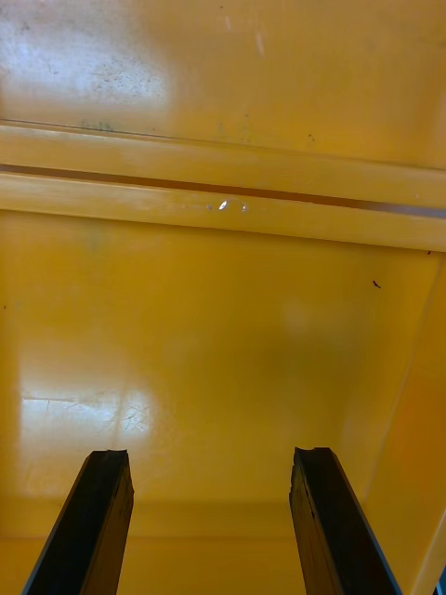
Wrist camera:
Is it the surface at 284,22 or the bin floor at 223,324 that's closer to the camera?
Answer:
From the camera's viewpoint, the closer of the surface at 284,22 and the bin floor at 223,324 is the surface at 284,22.
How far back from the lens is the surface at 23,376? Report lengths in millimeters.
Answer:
Seen from the camera, the surface at 23,376 lies at a depth of 245 millimeters.
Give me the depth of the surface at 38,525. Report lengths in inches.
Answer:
Along the camera's viewing axis, the surface at 38,525 is 11 inches out.
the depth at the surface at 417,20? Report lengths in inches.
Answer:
In camera coordinates, the surface at 417,20 has a depth of 8 inches.
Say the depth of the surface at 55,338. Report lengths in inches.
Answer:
From where the picture was taken, the surface at 55,338 is about 9 inches away.
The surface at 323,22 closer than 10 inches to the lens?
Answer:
yes
